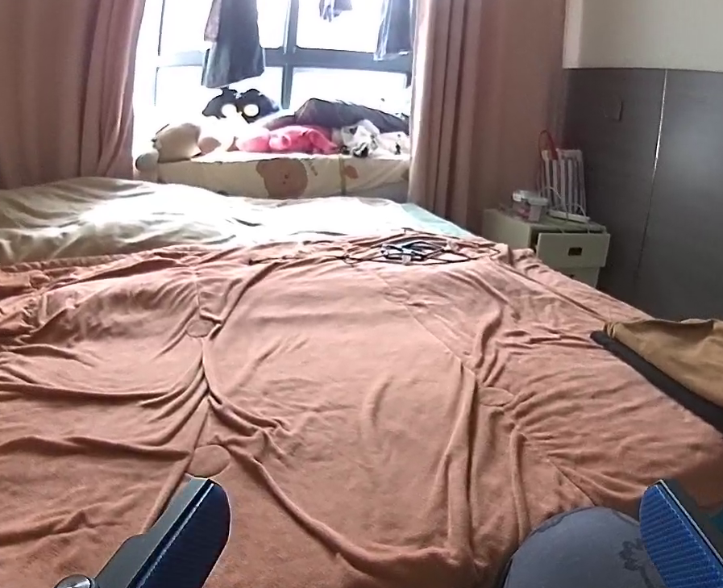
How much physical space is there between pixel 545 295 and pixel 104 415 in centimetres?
85.5

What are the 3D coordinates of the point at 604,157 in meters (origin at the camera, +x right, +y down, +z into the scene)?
(1.068, -0.638, 1.986)

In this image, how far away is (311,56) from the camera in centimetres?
251.6

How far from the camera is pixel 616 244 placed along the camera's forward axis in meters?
1.96

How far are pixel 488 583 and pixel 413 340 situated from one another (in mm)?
476

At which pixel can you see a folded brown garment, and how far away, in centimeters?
(717, 369), 60.3 centimeters

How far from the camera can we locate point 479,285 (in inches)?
40.16

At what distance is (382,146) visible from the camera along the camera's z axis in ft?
7.29

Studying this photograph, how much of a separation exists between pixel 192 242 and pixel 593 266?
165.0cm

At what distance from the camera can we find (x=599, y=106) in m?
1.98

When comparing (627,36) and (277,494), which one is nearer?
(277,494)

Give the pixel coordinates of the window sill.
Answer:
[313,175]

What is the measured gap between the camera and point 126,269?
1037mm

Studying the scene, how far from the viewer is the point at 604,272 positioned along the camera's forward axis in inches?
80.20

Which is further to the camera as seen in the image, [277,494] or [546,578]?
[277,494]

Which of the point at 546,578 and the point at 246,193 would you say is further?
the point at 246,193

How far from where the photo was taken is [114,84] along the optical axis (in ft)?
5.04

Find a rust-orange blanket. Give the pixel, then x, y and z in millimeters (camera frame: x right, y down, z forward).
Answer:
(266, 357), at (-143, 93, 729)

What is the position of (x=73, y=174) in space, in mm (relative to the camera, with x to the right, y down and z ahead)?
(-1088, -462, 1602)

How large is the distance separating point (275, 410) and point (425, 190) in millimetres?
1656
